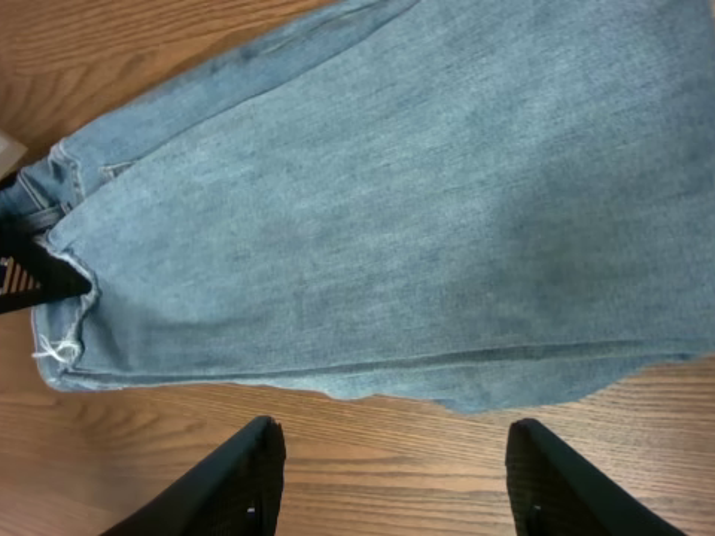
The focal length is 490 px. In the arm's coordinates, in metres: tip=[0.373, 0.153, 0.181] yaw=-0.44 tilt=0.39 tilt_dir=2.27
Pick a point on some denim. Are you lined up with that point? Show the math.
Denim: pixel (422, 207)
Spot straight below the gripper: (513, 248)
Gap right in the image ≈ -0.053 m
Gap up in the image ≈ 0.018 m
Image right, in the arm's axes = (cos(yaw), sin(yaw)) = (cos(-0.44), sin(-0.44)) = (0.905, -0.426)
Image up, in the arm's axes = (-sin(yaw), cos(yaw)) = (0.426, 0.905)
Move = gap right × image right + gap up × image up = -0.053 × (0.905, -0.426) + 0.018 × (0.426, 0.905) = (-0.040, 0.039) m
Target = tip + move = (0.373, 0.153) + (-0.040, 0.039) = (0.333, 0.192) m
Length of the move = √((-0.040)² + 0.039²) = 0.056 m
Lined up (within 0.02 m)? 0.056 ≥ 0.02, so no
